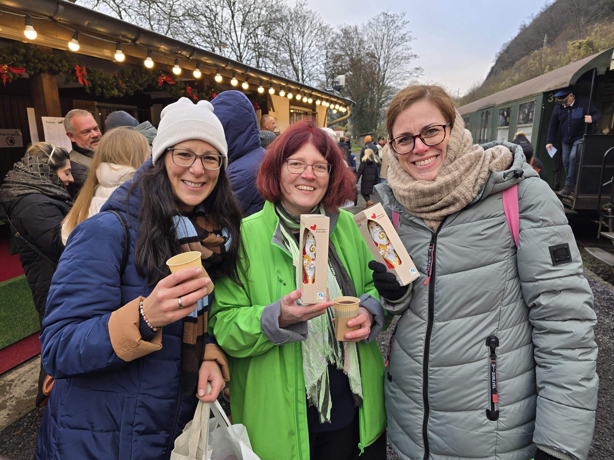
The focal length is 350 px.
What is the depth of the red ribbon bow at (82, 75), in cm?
471.9
